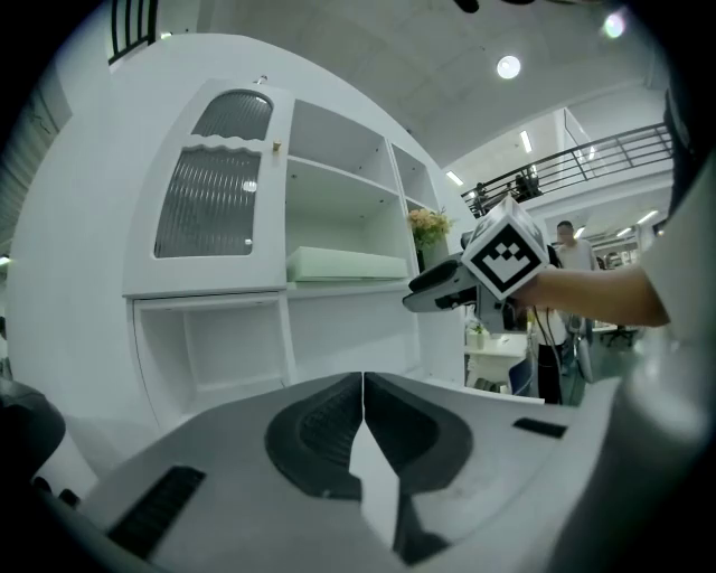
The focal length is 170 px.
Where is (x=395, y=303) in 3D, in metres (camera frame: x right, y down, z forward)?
(0.170, 0.079, 0.813)

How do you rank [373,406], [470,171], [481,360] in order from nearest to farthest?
[373,406] → [481,360] → [470,171]

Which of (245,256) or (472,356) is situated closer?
(245,256)

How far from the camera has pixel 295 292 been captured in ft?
1.212

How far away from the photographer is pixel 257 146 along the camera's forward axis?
0.911 ft

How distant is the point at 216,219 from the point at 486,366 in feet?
5.281

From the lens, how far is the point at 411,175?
0.813 meters

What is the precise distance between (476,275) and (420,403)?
0.156 meters

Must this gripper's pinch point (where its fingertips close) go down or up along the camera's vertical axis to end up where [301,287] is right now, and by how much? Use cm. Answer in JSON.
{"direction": "up", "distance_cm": 5.5}

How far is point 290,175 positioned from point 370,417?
528 mm

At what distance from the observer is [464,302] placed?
187 millimetres

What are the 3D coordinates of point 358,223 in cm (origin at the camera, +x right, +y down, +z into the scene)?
(-1.0, -29.3, 73.5)

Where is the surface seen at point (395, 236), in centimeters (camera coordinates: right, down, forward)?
(12.5, -18.5, 58.8)

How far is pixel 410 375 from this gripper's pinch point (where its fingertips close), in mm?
835

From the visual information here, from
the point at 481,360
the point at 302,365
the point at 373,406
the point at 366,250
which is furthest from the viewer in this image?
the point at 481,360

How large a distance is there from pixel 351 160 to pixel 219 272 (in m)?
0.772

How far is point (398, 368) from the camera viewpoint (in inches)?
30.24

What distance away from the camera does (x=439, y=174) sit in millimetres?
1543

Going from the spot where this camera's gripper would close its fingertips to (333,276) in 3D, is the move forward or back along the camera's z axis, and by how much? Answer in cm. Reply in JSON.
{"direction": "forward", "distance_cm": 21.9}

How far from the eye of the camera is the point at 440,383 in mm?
748

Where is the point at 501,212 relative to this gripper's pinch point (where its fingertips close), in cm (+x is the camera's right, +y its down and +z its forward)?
(13.0, -12.8, 1.9)

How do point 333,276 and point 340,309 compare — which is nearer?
point 333,276

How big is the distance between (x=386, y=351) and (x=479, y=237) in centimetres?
68.5

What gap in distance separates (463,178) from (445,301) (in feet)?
19.679

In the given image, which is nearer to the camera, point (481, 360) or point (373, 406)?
point (373, 406)

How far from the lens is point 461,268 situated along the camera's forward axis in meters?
0.199

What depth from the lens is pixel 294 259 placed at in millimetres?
306
